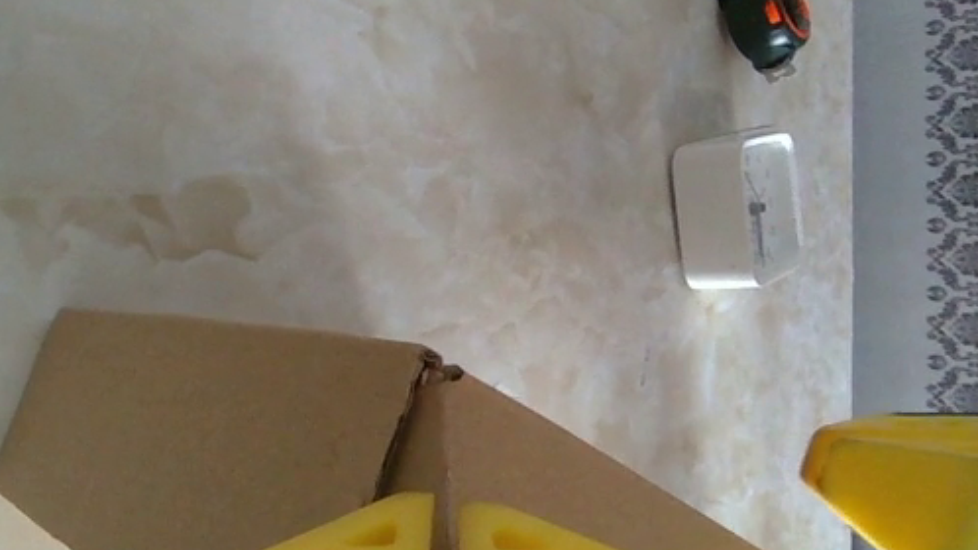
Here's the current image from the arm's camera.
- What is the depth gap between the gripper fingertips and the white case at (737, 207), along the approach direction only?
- 325 mm
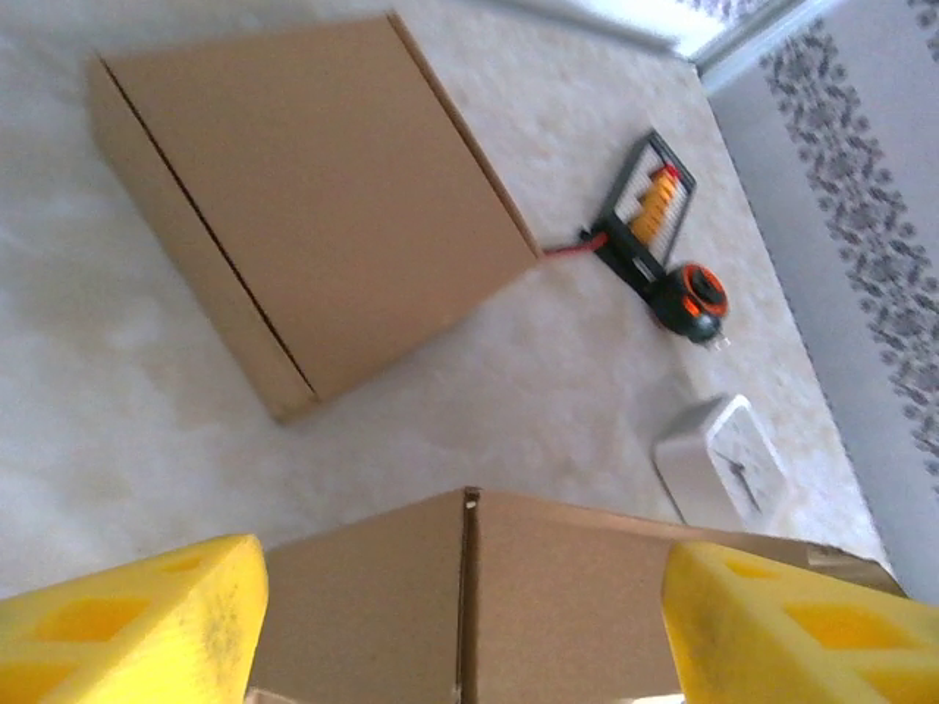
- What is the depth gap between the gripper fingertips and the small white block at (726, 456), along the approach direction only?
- 258 mm
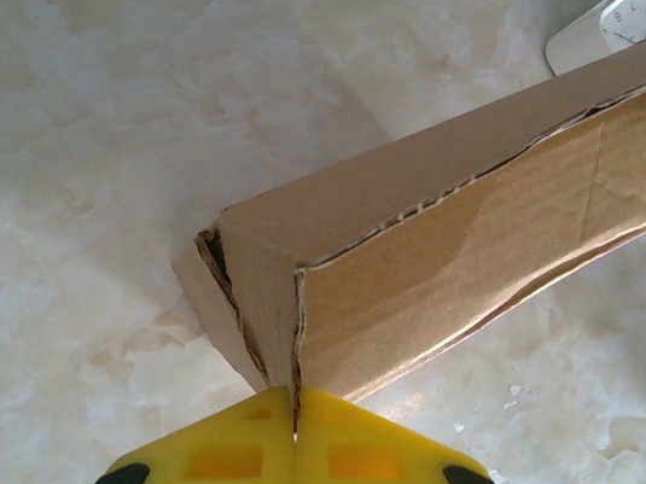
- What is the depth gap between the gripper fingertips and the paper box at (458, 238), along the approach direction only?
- 31 mm
